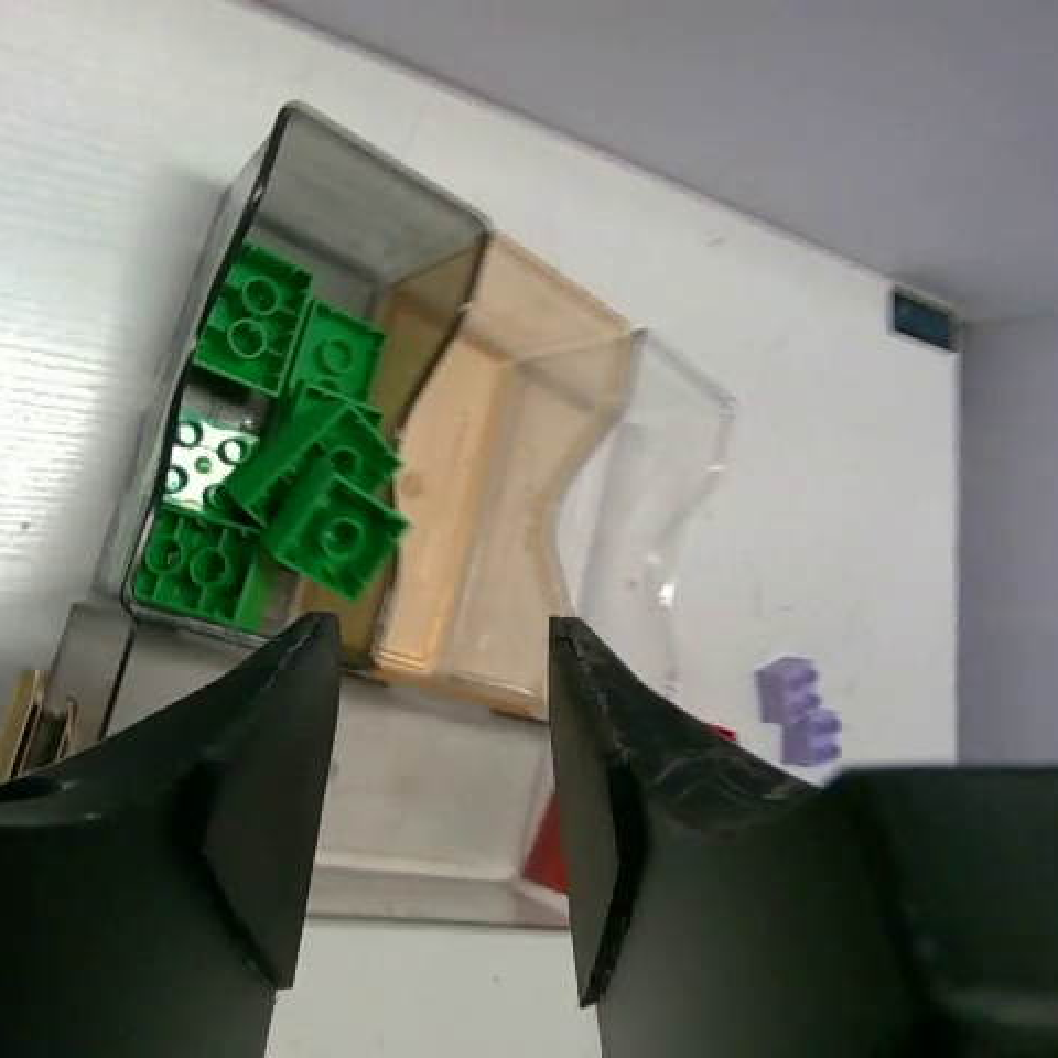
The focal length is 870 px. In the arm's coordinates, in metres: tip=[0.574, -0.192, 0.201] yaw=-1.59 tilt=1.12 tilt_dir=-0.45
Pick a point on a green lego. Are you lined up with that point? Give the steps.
Green lego: at (329, 534)
Spot straight below the gripper: (181, 620)
Gap right in the image ≈ 0.047 m
Gap up in the image ≈ 0.026 m
Image right, in the arm's axes = (cos(yaw), sin(yaw)) = (cos(-1.59), sin(-1.59)) = (-0.019, -1.000)
Image up, in the arm's axes = (-sin(yaw), cos(yaw)) = (1.000, -0.019)
Move = gap right * image right + gap up * image up = 0.047 * (-0.019, -1.000) + 0.026 * (1.000, -0.019) = (0.025, -0.047) m
New position = tip + move = (0.574, -0.192) + (0.025, -0.047) = (0.599, -0.239) m
Length of the move = sqrt(0.025^2 + (-0.047)^2) = 0.053 m
Lined up (within 0.02 m)? 0.053 >= 0.02, so no
